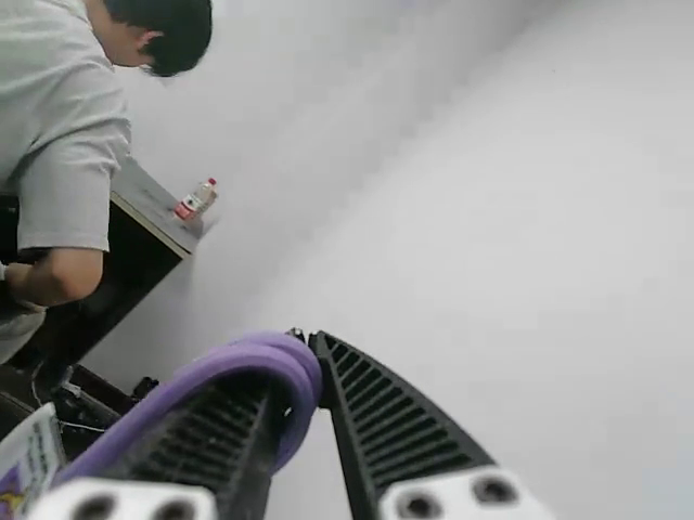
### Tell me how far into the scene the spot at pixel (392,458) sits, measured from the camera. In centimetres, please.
It's 8.7 cm away.

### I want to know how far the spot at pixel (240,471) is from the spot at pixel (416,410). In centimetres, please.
It's about 3.6 cm.

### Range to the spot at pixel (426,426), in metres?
It's about 0.094 m away.

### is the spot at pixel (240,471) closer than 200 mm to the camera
yep

